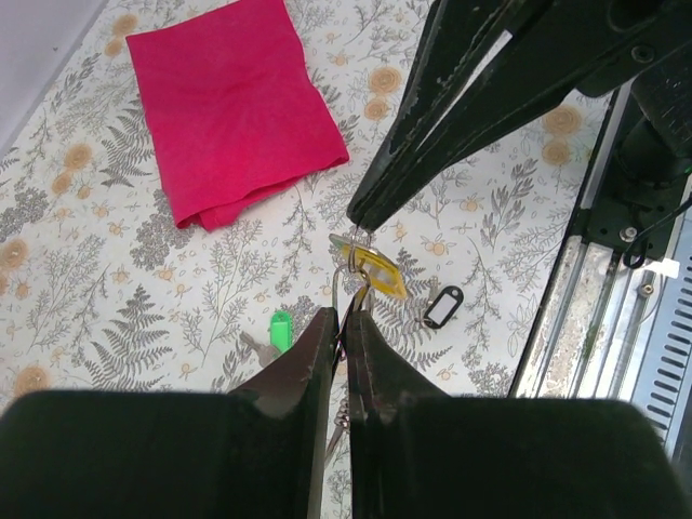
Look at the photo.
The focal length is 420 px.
With pixel x increasing to the right, is the image centre's x minus the red cloth at (241, 124)'s x-coordinate positive or negative? Positive
If the robot shifts sideways to the camera's right, does it go toward or away from the red cloth at (241, 124)? Away from
